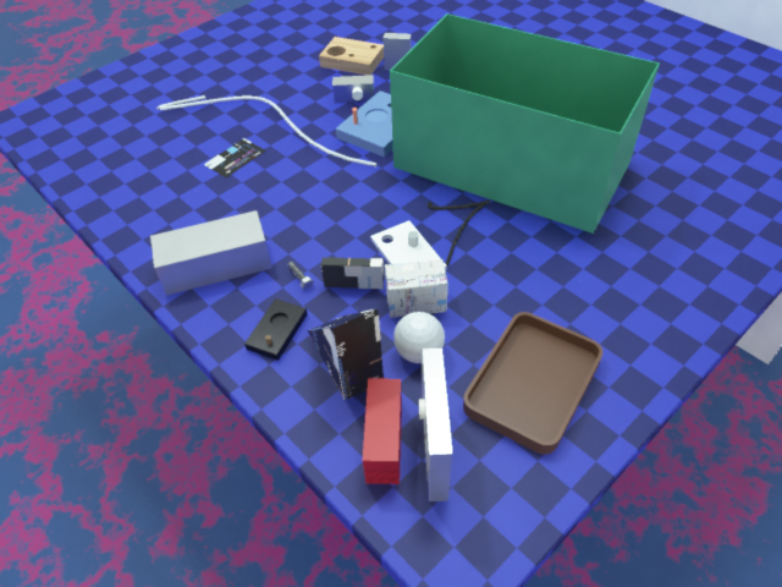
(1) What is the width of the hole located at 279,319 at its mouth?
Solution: about 0.9 in
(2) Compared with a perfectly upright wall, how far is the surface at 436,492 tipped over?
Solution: about 0 deg
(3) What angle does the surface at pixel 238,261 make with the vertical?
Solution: about 0 deg
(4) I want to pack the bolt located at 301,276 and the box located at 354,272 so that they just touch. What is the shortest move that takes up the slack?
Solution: about 0.5 in
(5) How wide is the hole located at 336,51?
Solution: about 1.4 in
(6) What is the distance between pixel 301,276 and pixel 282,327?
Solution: about 3.4 in
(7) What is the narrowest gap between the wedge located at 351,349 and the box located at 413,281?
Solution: about 2.0 in
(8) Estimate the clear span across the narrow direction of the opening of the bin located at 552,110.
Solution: about 6.8 in
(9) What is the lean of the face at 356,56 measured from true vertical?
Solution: about 86 deg
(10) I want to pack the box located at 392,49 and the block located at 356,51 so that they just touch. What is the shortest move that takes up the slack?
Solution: about 0.6 in
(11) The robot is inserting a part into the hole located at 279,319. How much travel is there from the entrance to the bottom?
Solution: about 0.2 in
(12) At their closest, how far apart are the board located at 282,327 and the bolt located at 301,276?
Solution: about 1.3 in
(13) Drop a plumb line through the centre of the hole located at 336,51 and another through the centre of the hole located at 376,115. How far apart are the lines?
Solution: about 8.5 in
